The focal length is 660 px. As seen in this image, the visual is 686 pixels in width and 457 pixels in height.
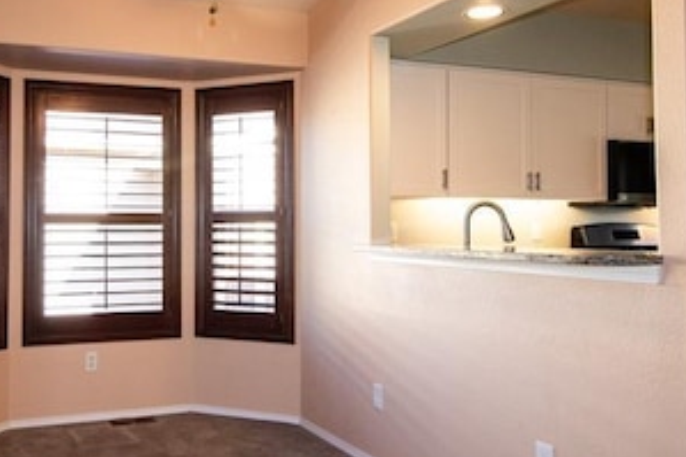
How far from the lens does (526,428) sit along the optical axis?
2734mm

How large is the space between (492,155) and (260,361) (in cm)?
204

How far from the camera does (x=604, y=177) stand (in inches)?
197

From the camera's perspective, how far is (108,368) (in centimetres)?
422

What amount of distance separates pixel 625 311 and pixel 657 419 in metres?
0.34

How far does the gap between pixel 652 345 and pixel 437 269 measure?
1.05m

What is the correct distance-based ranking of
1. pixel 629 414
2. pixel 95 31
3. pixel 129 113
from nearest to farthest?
pixel 629 414, pixel 95 31, pixel 129 113

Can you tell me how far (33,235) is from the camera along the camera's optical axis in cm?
399

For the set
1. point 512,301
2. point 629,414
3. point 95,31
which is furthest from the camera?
point 95,31

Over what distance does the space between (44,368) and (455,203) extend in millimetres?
3011

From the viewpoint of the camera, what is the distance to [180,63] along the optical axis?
4035 millimetres

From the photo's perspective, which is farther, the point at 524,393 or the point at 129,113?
the point at 129,113

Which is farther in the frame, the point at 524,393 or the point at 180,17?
the point at 180,17

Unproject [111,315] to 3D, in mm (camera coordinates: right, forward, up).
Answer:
(-1563, 4240, -585)

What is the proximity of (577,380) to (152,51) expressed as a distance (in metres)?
2.84

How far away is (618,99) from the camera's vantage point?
5.12 m

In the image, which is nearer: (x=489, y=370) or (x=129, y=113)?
(x=489, y=370)

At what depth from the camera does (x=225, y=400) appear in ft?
14.7

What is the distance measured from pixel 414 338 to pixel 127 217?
83.2 inches

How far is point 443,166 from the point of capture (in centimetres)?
435

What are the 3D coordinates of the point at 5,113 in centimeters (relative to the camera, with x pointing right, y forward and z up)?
(-216, 390, 73)

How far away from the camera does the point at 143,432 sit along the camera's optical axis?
13.0ft

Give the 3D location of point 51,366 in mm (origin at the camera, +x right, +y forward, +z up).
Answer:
(-1894, 4040, -894)
